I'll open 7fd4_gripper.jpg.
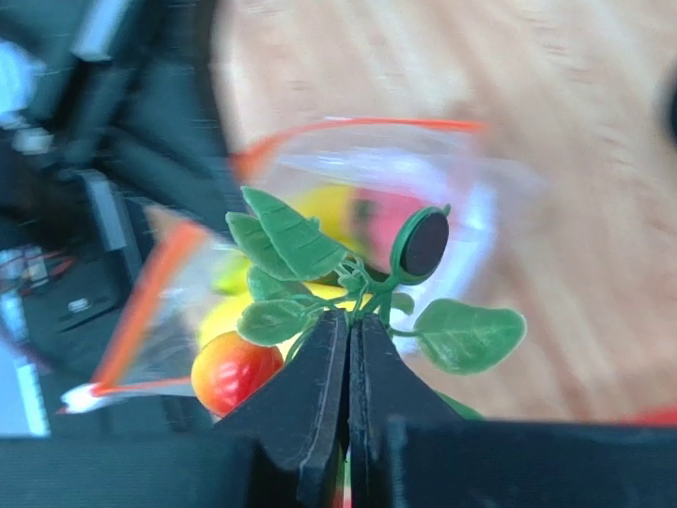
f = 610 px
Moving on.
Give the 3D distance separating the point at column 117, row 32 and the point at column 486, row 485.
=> That's roughly 23.0 cm.
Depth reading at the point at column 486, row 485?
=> Its depth is about 3.2 cm.
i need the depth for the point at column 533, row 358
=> 44.3 cm from the camera.
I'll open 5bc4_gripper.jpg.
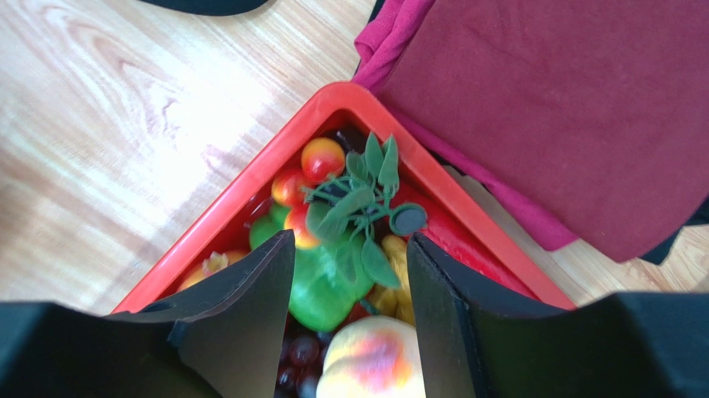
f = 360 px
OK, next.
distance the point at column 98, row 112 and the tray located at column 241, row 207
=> About 14.9 cm apart.
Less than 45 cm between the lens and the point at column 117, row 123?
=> Yep
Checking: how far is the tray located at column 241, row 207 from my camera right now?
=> 19.7 cm or so.
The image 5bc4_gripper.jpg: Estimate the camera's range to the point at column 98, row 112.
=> 25.3 cm from the camera.
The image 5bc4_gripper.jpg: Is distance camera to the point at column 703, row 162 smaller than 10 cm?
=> Nope
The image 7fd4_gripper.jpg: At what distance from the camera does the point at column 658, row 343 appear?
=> I'd estimate 42.2 cm.
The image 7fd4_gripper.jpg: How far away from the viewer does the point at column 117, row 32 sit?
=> Roughly 22.3 cm from the viewpoint.
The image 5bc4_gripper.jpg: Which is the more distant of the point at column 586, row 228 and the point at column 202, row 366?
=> The point at column 586, row 228 is further.
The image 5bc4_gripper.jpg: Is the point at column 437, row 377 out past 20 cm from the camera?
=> Nope
